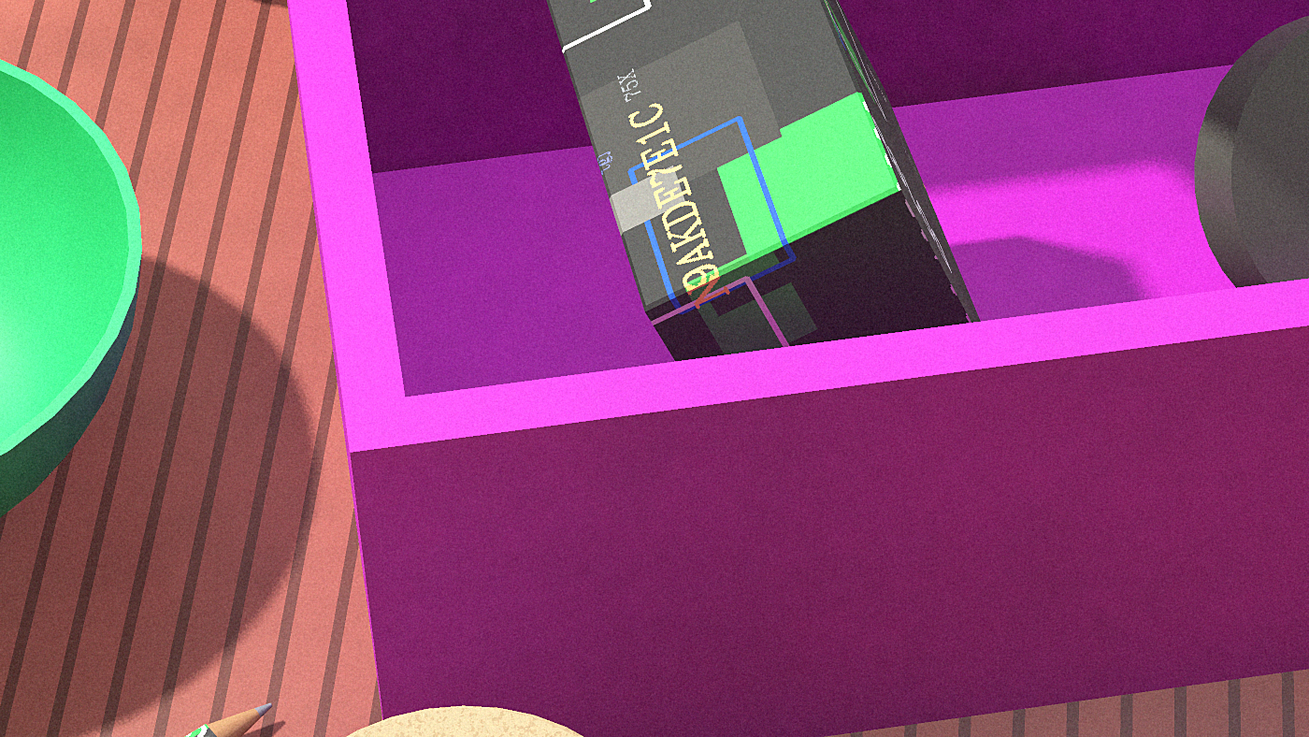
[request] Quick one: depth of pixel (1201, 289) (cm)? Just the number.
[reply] 96.5
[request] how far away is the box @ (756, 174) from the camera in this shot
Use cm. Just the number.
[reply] 83.7
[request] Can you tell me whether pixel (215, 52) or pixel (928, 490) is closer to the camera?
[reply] pixel (928, 490)
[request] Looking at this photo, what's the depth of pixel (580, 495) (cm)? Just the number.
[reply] 80.6
